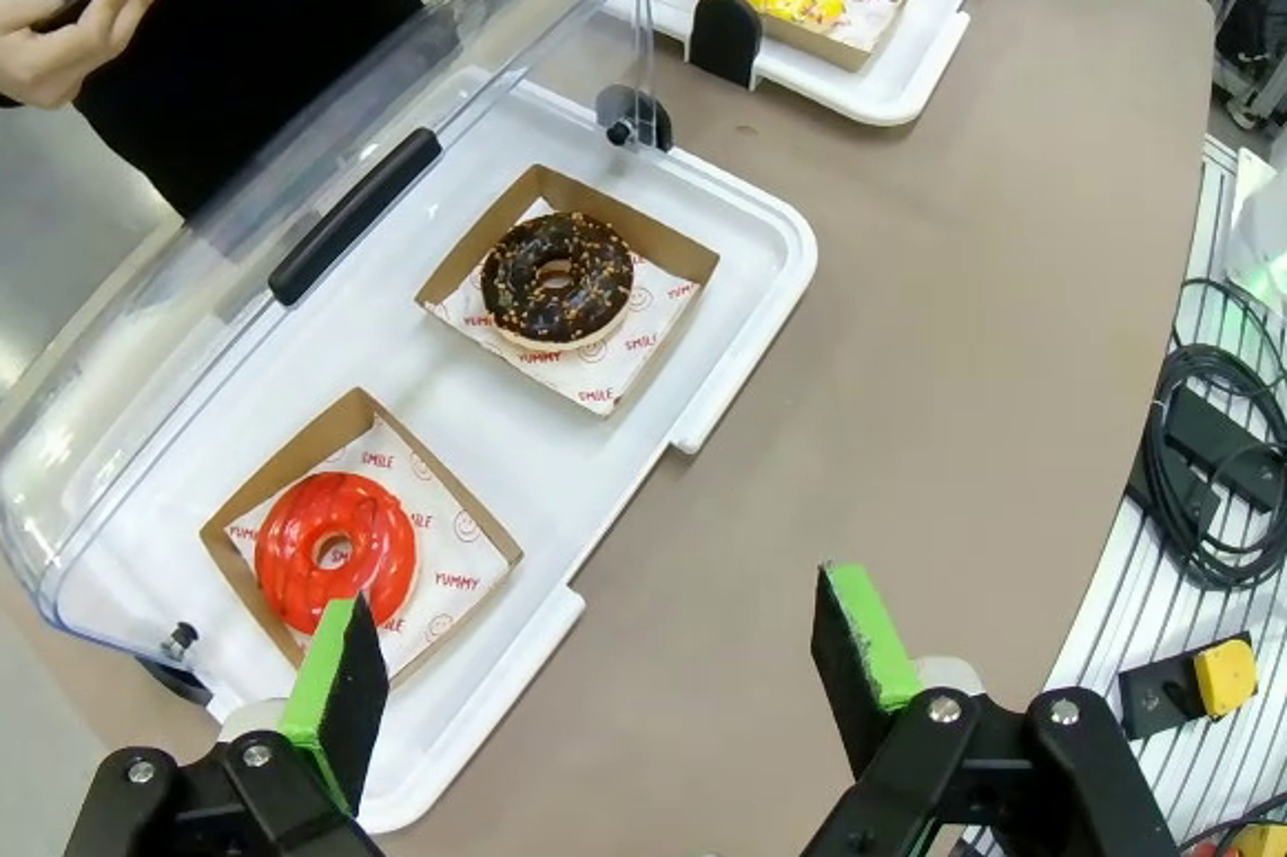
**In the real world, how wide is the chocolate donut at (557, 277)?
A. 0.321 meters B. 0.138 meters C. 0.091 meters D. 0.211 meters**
C.

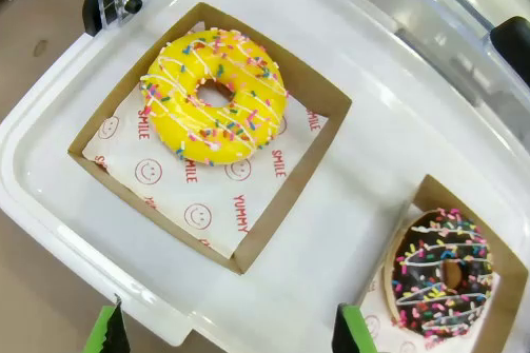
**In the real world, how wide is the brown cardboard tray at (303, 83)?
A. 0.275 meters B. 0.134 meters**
B.

